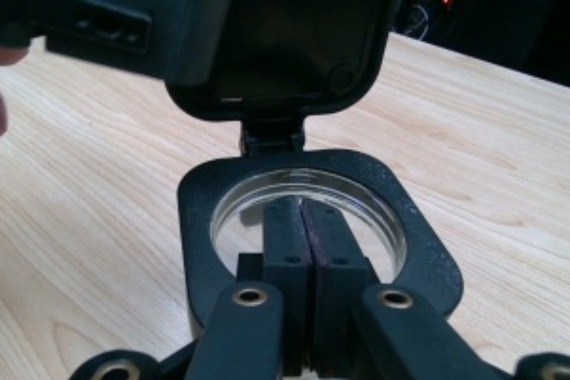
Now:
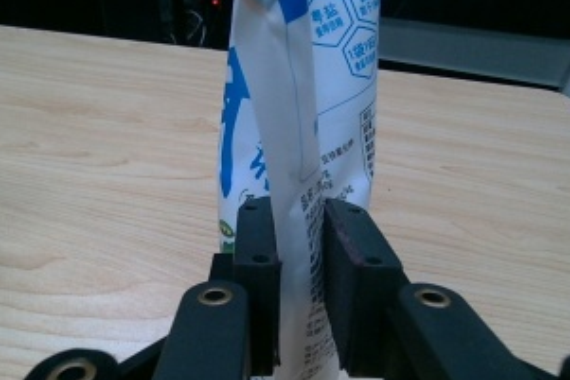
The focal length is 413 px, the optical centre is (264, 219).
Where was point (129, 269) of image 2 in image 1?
out of view
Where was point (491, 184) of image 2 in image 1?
out of view
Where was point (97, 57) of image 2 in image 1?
[427, 66]
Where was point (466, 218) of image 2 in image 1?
out of view
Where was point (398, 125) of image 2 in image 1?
out of view
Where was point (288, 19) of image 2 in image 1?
moved
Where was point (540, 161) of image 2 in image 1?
out of view
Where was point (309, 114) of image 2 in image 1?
out of view
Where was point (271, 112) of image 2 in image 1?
out of view
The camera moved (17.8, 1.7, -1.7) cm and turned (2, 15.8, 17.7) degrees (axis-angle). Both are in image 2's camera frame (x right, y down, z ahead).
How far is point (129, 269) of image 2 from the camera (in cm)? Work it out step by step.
Same point in image 1: out of view, so can't triangulate
Estimated depth ≈ 22.1 cm
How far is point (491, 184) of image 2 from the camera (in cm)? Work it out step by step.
Same point in image 1: out of view, so can't triangulate
Estimated depth ≈ 28.2 cm
